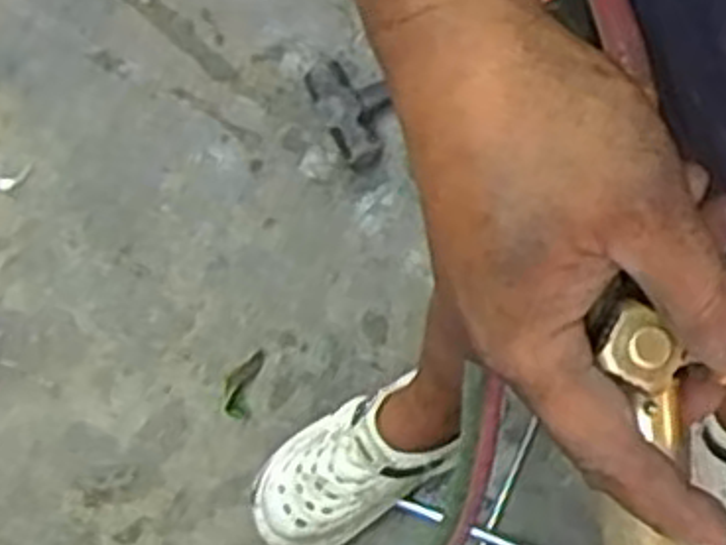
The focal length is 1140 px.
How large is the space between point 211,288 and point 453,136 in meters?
1.06

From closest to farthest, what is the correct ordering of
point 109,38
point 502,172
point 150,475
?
1. point 502,172
2. point 150,475
3. point 109,38

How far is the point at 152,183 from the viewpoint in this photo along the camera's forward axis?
4.585 feet

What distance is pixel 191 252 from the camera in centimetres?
137.3

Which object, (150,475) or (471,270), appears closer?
(471,270)

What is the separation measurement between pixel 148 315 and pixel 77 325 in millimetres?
81

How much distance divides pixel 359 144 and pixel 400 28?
101.7 centimetres

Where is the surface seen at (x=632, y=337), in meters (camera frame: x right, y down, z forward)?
(0.079, 0.019, 0.328)

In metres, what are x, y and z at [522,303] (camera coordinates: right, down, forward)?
(0.045, 0.009, 0.315)

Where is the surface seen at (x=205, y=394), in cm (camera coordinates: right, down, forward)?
(-17.9, 14.0, 131.8)

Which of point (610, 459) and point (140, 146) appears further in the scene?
point (140, 146)

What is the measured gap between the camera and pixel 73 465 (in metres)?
1.31

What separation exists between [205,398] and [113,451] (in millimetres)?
119

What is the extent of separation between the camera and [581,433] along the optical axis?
0.32 m

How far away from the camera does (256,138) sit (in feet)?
4.60

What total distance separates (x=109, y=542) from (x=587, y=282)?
1074 millimetres

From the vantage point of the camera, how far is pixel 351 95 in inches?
53.07

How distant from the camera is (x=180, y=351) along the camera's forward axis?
1.34 m

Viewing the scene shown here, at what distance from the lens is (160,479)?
130.1cm

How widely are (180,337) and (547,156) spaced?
1.07m

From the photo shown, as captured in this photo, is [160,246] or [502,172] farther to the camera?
[160,246]

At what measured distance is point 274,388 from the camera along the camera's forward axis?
1309 millimetres

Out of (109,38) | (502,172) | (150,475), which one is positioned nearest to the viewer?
(502,172)
